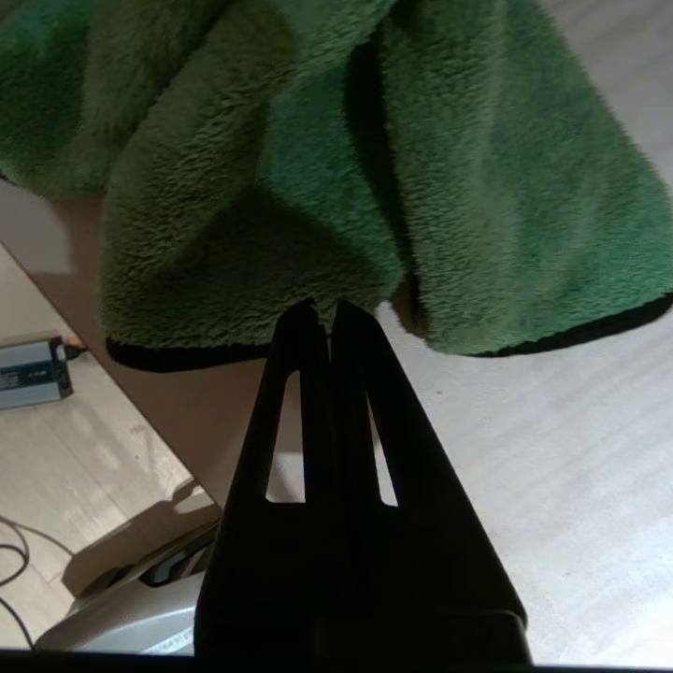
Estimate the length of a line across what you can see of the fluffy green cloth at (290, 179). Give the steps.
Real size ≈ 17.2 cm
Opposite edges: (10, 179), (659, 179)
Size in the image = 659 − 10 = 649 px
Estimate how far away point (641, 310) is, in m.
0.165
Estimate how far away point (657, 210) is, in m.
0.153
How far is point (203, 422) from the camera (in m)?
0.196
